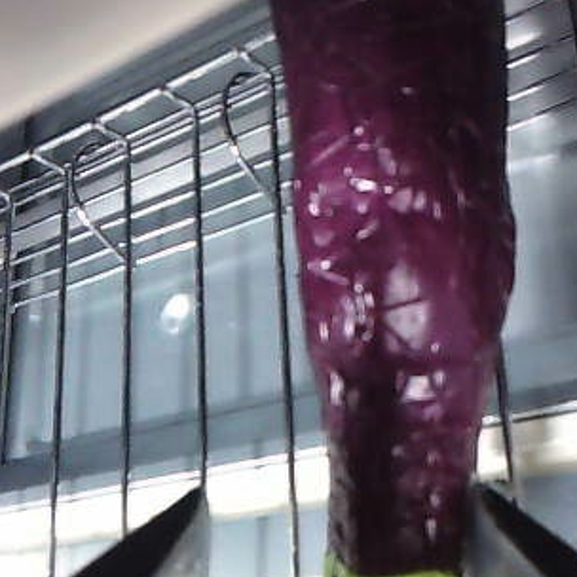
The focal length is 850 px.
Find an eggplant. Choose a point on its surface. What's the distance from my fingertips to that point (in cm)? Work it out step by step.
Where the fingertips would meet: pixel (344, 507), depth: about 13.4 cm
Eggplant: pixel (405, 289), depth: about 10.6 cm
Forward = object depth - fingertip depth = 10.6 - 13.4 = -2.8 cm
Right of the fingertips: about 0.8 cm
Down from the fingertips: about -3.3 cm
Total distance = sqrt(forward^2 + right^2 + down^2) = sqrt((-2.8)^2 + 0.8^2 + (-3.3)^2) = 4.4 cm
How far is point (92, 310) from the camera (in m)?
0.304
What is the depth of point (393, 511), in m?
0.115
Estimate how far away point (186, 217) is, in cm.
28.0
